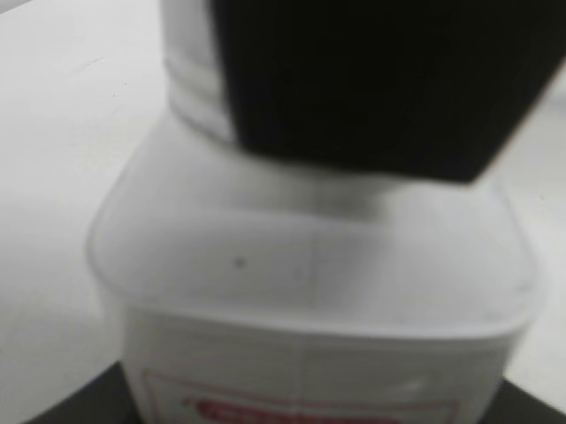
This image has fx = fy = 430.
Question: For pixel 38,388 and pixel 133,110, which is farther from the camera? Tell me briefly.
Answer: Ranking pixel 38,388 and pixel 133,110 by depth, the farther comes out as pixel 133,110.

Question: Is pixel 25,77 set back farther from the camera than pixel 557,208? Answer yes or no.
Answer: yes

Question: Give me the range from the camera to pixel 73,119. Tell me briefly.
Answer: The range from the camera to pixel 73,119 is 0.256 meters.

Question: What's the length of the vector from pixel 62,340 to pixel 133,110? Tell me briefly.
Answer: Taking depth into account, pixel 62,340 and pixel 133,110 are 0.161 meters apart.

